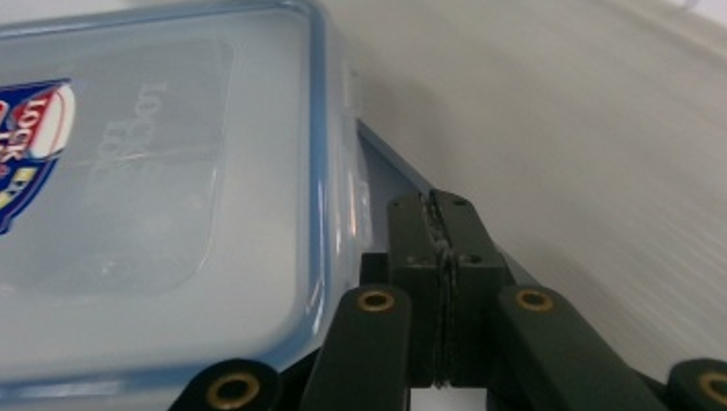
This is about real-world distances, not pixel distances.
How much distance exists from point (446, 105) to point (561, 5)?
0.086 metres

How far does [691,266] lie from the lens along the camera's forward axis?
13.4cm

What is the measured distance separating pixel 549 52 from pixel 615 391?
6.86 inches

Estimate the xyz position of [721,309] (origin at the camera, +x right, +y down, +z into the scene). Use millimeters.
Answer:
(106, 31, 126)

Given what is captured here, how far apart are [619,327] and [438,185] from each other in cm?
7.3

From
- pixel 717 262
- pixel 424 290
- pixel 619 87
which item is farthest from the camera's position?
pixel 619 87

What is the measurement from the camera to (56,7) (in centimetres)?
28.3

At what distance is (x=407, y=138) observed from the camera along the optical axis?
174 millimetres

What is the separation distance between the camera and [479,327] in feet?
0.261

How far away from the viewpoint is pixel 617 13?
0.199 m

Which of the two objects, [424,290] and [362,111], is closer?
[424,290]

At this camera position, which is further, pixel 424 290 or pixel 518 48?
pixel 518 48

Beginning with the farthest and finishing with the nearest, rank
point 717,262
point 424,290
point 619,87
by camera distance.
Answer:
1. point 619,87
2. point 717,262
3. point 424,290

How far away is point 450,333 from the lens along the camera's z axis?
80mm

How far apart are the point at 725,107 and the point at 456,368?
164mm

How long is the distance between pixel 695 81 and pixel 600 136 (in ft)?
0.171

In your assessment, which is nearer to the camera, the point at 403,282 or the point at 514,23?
the point at 403,282

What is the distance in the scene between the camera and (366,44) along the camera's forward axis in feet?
0.681

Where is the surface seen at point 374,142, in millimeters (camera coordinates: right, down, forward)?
(5, -25, 181)

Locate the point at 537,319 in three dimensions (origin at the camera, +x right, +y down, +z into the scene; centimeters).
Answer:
(2.6, 1.7, 6.6)

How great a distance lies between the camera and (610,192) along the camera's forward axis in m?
0.151

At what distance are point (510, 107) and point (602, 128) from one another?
0.036m

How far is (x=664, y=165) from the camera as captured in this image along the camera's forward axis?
0.506 feet
